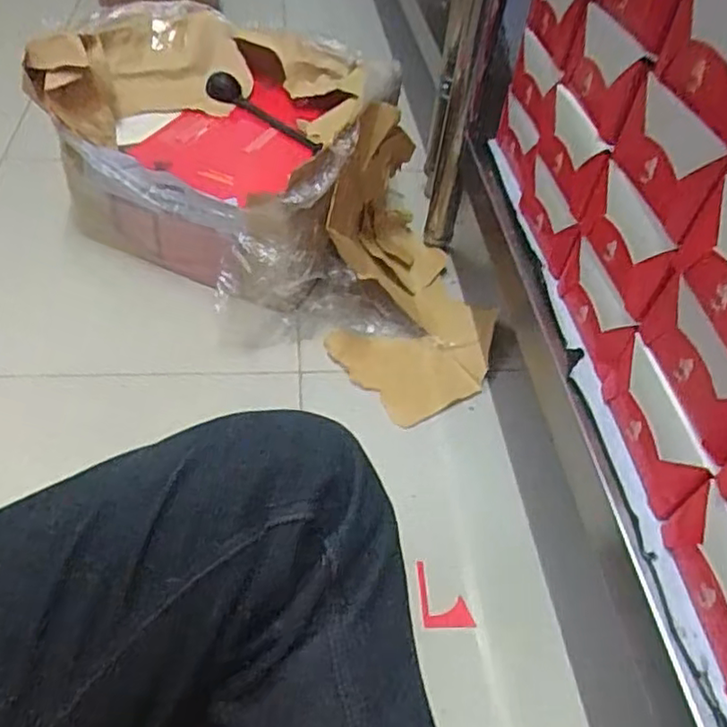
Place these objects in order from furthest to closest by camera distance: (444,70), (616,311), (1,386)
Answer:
(444,70), (1,386), (616,311)

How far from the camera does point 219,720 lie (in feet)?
1.22

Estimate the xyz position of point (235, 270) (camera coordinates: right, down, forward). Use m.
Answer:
(-0.135, -0.098, 0.694)

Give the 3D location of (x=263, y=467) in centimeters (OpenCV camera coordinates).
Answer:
(-6.2, 6.5, 40.8)

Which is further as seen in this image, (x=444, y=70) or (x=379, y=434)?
(x=444, y=70)

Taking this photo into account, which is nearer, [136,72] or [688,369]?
[688,369]

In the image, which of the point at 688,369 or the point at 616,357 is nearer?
the point at 688,369

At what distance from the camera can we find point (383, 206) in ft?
2.58

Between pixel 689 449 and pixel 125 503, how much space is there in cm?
34.1

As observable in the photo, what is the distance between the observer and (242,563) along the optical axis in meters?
0.40

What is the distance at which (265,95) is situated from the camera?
2.855 feet

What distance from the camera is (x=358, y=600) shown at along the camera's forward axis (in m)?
0.40

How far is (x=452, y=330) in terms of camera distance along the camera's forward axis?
2.440ft

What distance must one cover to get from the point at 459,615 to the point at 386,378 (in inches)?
10.06

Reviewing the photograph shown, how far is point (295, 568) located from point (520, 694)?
0.767ft

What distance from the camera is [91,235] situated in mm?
812

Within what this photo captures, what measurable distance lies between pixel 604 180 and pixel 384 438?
0.31m

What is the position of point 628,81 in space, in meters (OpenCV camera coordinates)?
(0.178, -0.190, 0.443)

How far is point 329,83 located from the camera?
0.76 meters

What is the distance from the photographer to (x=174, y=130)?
0.78 m

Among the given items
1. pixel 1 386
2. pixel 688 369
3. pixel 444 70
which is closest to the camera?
pixel 688 369

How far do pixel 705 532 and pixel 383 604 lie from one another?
19.0 centimetres

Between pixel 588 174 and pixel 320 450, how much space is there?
0.941 feet
